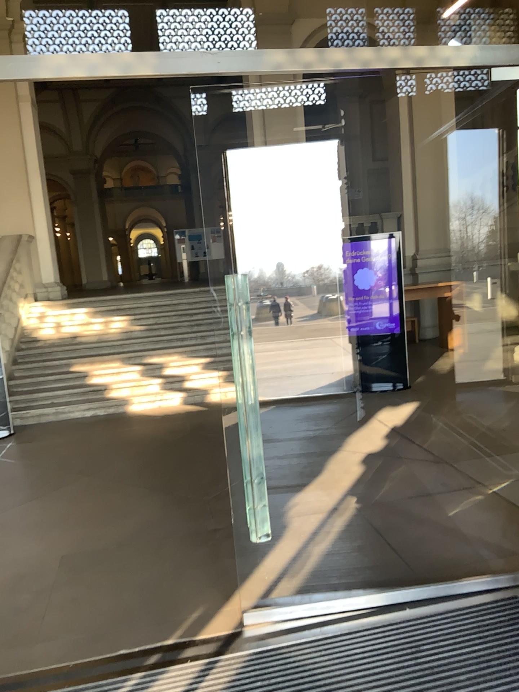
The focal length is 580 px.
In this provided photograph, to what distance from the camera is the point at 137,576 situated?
3012 mm

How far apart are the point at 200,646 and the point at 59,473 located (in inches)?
106

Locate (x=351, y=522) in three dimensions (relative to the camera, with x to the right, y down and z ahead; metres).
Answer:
(0.56, 1.10, 3.45)

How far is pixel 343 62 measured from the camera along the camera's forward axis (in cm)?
219

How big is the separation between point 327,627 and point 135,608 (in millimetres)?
917

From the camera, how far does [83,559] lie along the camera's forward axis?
323 centimetres

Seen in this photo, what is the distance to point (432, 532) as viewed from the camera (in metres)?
3.24

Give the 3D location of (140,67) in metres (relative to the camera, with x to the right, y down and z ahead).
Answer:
(-0.43, -0.98, 2.09)

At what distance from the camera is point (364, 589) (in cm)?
271

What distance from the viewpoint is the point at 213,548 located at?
10.7 feet

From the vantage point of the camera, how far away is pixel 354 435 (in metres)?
4.97

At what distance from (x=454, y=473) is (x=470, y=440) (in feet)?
2.48

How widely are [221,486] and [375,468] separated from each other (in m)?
1.14

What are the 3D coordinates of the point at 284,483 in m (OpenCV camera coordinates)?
(0.18, 1.04, 4.14)

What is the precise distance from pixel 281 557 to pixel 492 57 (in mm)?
2568

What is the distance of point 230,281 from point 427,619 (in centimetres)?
166

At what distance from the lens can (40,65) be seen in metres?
2.06

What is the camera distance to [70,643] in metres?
2.50
